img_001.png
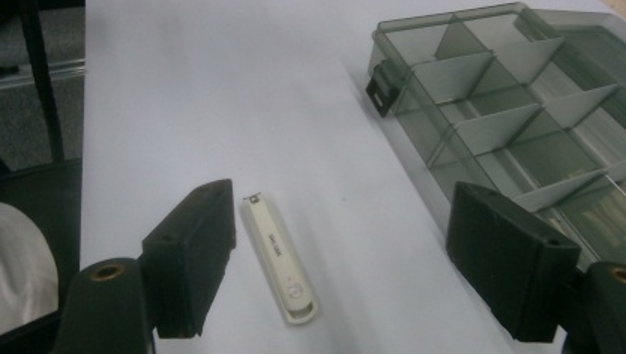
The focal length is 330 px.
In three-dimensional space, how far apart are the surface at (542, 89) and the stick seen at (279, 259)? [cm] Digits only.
25
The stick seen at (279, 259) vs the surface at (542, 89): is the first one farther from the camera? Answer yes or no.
no
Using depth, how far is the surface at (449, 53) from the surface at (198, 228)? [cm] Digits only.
24
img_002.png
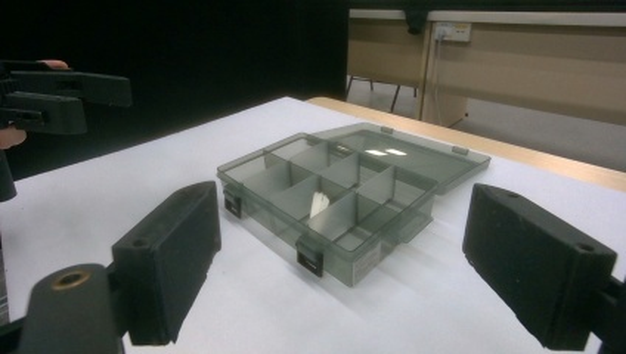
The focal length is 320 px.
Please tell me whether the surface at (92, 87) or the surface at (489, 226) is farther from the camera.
surface at (92, 87)
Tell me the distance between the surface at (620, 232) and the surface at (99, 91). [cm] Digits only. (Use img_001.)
33
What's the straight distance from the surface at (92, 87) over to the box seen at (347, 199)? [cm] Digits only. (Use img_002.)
25
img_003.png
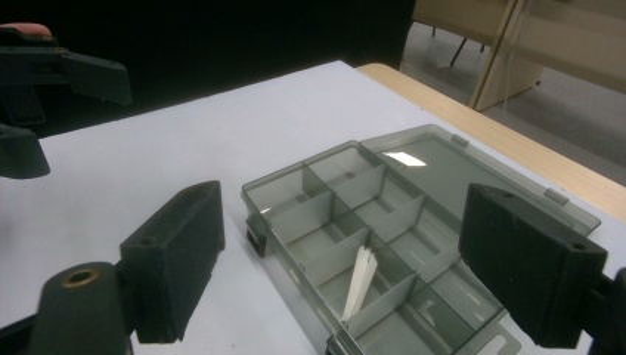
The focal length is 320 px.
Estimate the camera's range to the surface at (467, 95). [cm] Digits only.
188
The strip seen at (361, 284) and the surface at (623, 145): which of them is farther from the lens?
surface at (623, 145)
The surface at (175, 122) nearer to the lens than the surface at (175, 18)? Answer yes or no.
yes
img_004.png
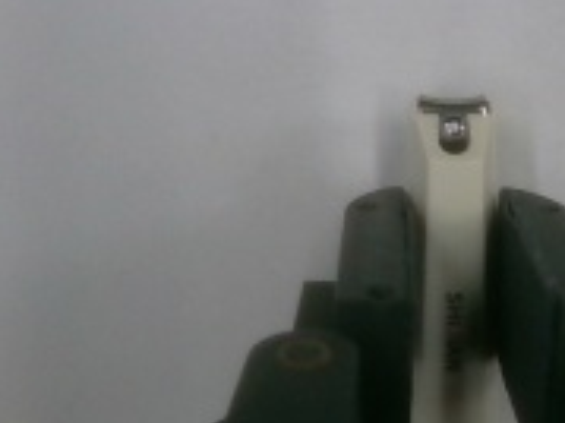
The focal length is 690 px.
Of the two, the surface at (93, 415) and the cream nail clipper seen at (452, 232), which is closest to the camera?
cream nail clipper seen at (452, 232)
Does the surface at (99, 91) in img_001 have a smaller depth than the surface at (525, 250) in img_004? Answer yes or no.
no
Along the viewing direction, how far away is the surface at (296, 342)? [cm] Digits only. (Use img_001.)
15
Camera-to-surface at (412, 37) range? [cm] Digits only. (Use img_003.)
254
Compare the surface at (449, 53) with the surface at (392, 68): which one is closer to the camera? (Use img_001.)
surface at (392, 68)
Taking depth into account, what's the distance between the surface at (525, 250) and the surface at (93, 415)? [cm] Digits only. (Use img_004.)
8
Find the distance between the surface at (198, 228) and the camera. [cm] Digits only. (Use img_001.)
7
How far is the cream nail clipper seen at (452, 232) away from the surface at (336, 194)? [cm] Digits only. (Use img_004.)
4
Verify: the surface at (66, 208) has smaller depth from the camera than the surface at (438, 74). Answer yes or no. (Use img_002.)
yes
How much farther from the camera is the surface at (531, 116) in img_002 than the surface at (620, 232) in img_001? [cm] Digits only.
194
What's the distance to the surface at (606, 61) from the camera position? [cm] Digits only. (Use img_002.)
120
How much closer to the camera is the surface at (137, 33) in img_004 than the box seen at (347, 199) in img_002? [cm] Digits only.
16
